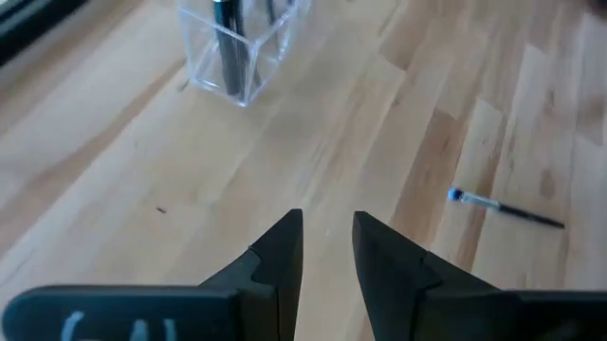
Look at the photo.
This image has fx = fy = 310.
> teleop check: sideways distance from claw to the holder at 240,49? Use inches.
Left: 2.3 in.
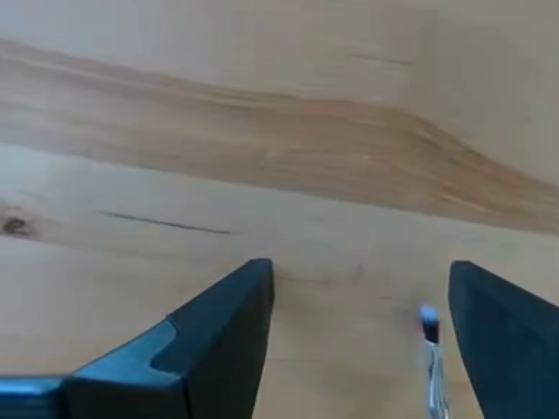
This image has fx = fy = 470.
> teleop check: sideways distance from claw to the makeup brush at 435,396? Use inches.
Right: 0.7 in.
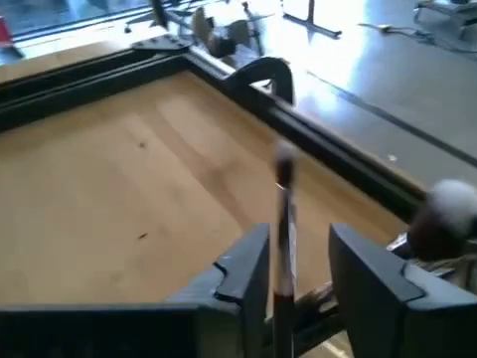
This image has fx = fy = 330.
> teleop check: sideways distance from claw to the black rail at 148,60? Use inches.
Left: 6.7 in.
